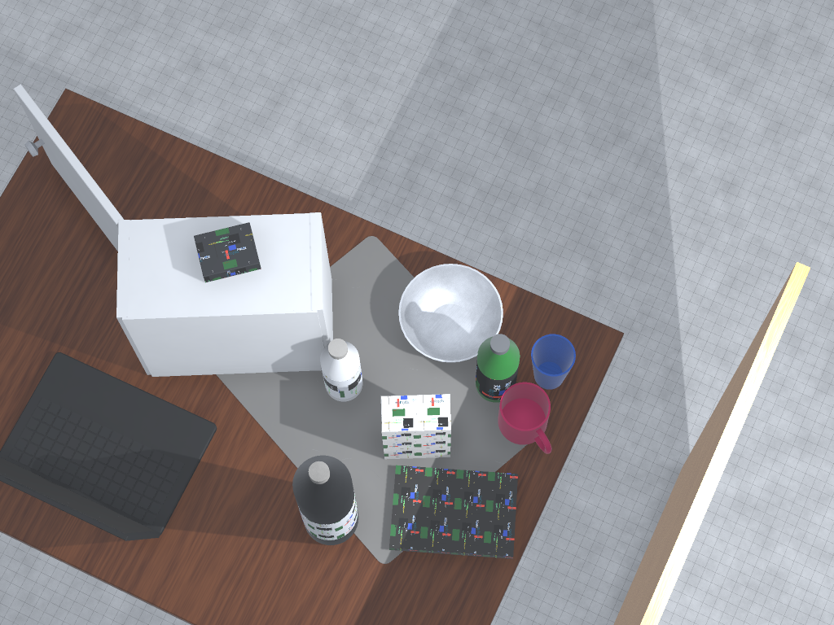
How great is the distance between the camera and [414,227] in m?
3.60

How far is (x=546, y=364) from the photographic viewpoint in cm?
283.4

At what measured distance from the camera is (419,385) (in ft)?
9.27

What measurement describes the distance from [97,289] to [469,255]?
3.105 ft

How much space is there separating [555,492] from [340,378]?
0.85 m

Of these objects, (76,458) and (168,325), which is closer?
(168,325)

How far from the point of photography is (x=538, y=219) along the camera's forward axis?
3601 mm

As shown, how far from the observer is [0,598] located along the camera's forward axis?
10.990 ft

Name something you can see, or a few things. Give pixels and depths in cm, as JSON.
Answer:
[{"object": "box", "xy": [416, 426], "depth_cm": 262.8}, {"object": "bottle", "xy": [496, 367], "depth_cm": 266.3}]

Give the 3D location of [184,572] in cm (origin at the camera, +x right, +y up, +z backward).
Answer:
(-36.9, -41.3, -273.0)

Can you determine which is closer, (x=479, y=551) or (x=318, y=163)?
(x=479, y=551)

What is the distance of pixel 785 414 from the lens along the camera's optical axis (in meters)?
3.46

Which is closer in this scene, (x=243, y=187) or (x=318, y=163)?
(x=243, y=187)

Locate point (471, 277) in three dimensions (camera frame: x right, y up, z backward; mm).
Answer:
(90, 59, -2843)

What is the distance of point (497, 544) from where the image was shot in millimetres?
2720

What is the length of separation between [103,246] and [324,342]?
46.7 centimetres

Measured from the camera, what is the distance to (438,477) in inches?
108.55

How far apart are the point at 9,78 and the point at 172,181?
94.1 centimetres
